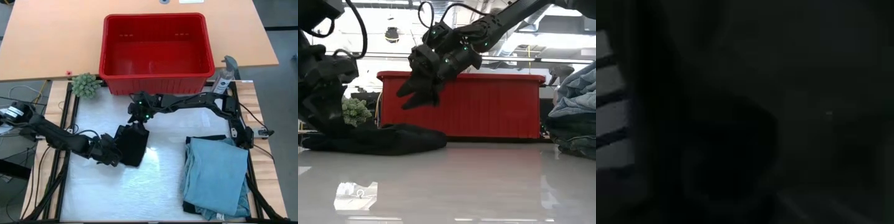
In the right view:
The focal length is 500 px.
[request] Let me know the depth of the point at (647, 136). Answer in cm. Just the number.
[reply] 13.1
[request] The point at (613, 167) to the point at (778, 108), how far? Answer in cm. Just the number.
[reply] 4.9
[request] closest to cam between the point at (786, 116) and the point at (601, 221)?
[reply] point at (601, 221)
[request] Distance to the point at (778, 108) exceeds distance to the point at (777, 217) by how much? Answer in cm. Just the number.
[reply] 5.0
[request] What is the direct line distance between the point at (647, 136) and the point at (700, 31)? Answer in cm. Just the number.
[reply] 3.3
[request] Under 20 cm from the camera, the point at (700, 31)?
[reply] yep
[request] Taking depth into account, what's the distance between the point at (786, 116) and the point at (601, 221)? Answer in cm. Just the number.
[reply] 7.7
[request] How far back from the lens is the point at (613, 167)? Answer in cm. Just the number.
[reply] 12.7
